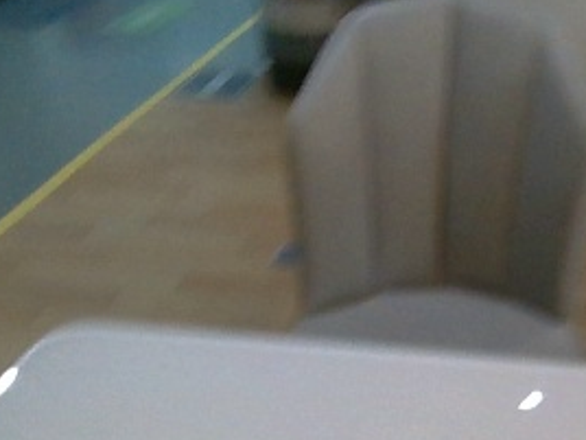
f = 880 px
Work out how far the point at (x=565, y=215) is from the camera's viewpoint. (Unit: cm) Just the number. 126.1
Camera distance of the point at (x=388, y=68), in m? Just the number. 1.333
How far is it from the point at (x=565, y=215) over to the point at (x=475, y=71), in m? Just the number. 0.250
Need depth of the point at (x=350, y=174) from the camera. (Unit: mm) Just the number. 1395
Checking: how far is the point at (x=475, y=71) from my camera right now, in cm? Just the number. 129.7
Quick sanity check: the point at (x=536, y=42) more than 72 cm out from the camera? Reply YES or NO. YES
